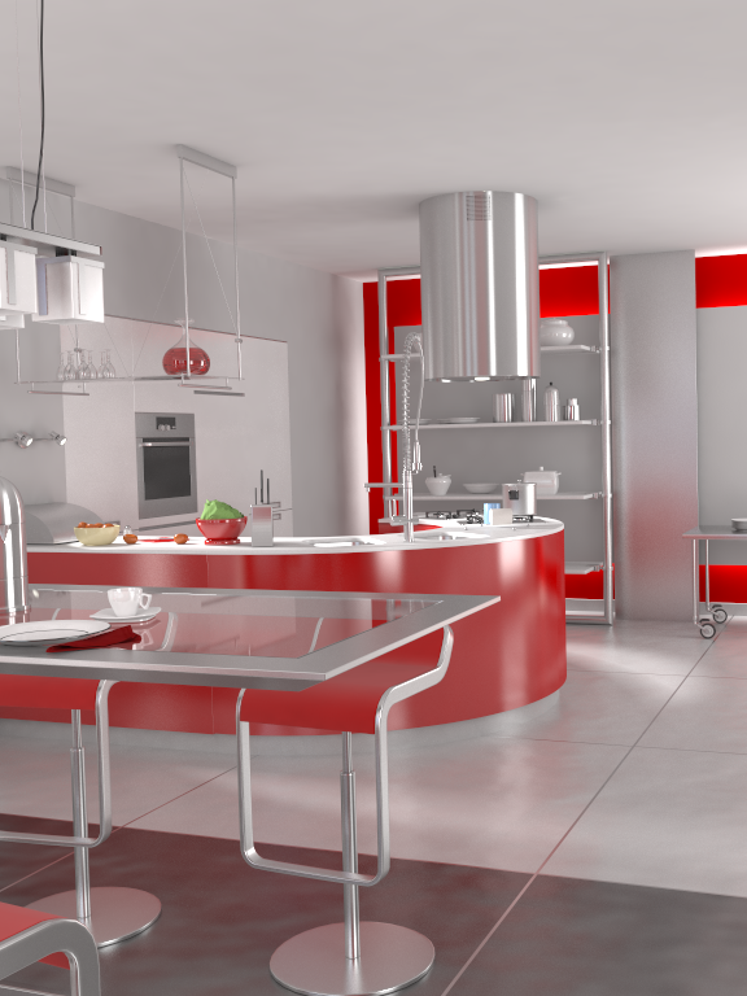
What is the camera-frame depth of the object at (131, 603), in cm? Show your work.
Edge pixels: (107, 597), (151, 597)
Physical size parallel to the image plane: about 8.2 cm
Size in the image = 151 - 107 = 44 px
Focal length: about 1150 px
Depth = focal length * physical size / size in the image = 1150 * 8.2 / 44 = 214.3 cm
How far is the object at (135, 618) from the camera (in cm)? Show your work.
Edge pixels: (91, 615), (157, 614)
Physical size parallel to the image plane: about 12.3 cm
Size in the image = sqrt((157 - 91)^2 + (615 - 614)^2) = 66 px
Depth = focal length * physical size / size in the image = 1150 * 12.3 / 66 = 214.3 cm
